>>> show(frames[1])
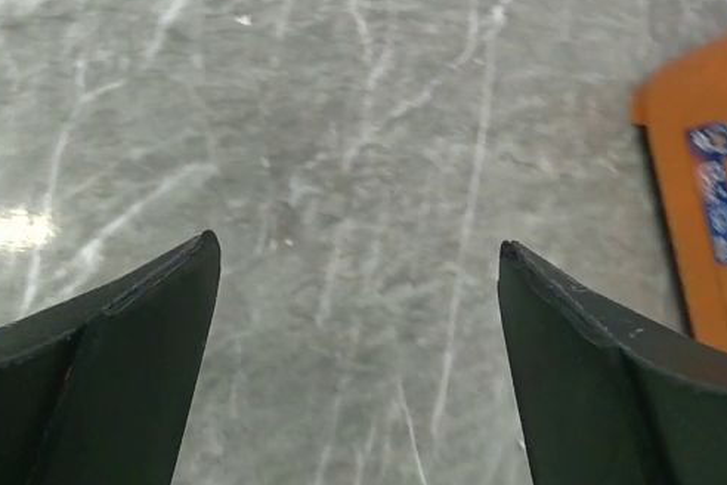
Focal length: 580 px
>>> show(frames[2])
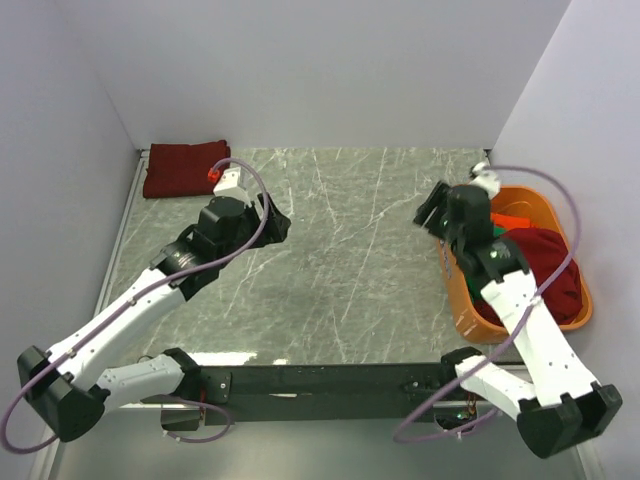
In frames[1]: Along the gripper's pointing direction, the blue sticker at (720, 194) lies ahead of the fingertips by 0.226 meters.
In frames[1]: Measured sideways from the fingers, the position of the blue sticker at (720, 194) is 0.292 meters to the right.
